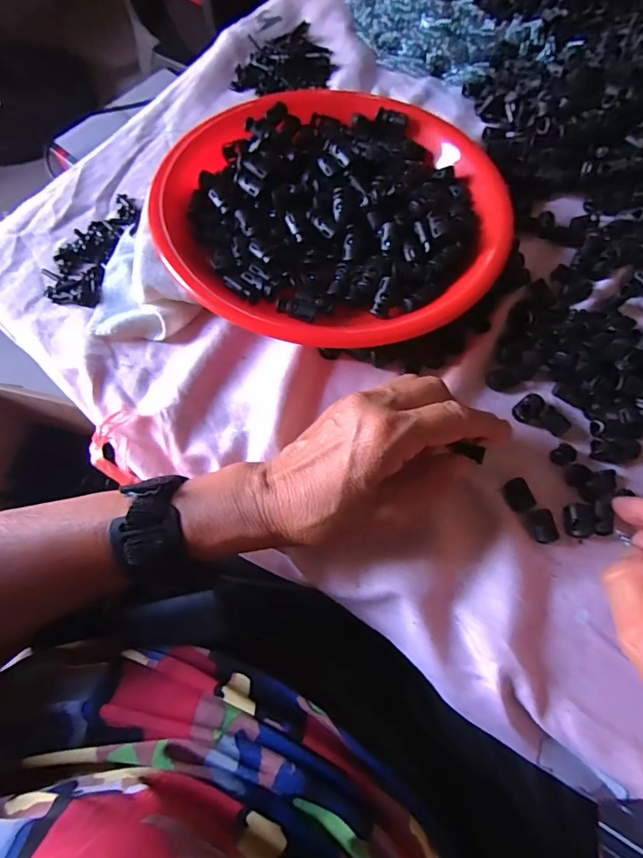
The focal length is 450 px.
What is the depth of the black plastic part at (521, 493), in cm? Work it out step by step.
Endpoints: (509, 480), (526, 512)
Real span: about 2.3 cm
Span in pixels = sqrt((526 - 509)^2 + (512 - 480)^2) = 36 px
Depth = focal length * real span / span in pixels = 450 * 2.3 / 36 = 28.8 cm
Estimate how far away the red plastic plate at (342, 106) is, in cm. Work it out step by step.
Endpoints: (146, 214), (512, 214)
Real span: about 27.9 cm
Span in pixels = 512 - 146 = 366 px
Depth = focal length * real span / span in pixels = 450 * 27.9 / 366 = 34.3 cm
